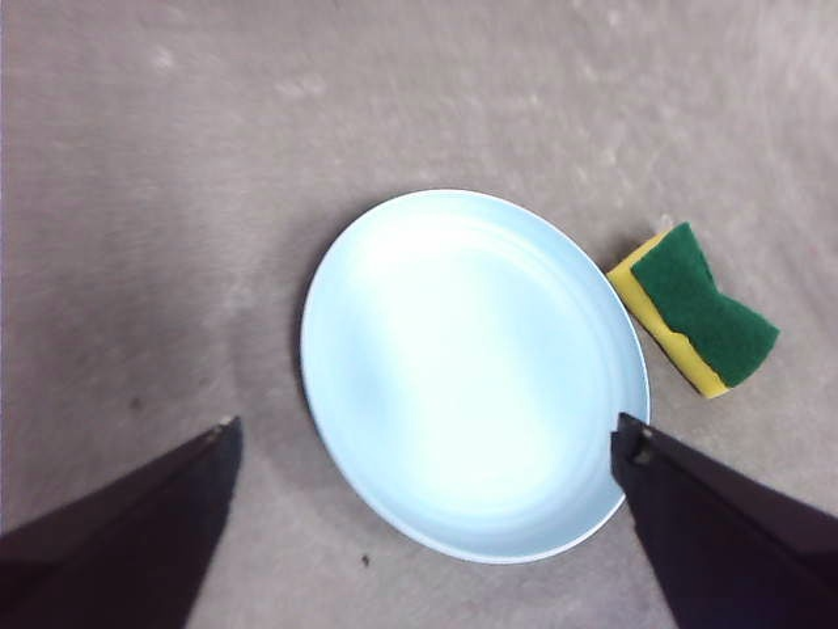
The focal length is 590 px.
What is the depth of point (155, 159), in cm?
31.2
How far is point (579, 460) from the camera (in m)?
0.329
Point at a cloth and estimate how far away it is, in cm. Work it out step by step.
Location: (701, 316)
Endpoints: (640, 246), (751, 375)
Apparent size = √((751 - 640)² + (375 - 246)²) = 170 px
Physical size ≈ 10.6 cm
Distance from the camera = focal length × physical size / apparent size = 590 × 10.6 / 170 = 36.8 cm
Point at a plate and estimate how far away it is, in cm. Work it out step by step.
Location: (472, 368)
Endpoints: (369, 211), (579, 542)
Apparent size = √((579 - 369)² + (542 - 211)²) = 392 px
Physical size ≈ 20.2 cm
Distance from the camera = focal length × physical size / apparent size = 590 × 20.2 / 392 = 30.4 cm
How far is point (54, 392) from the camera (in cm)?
25.2
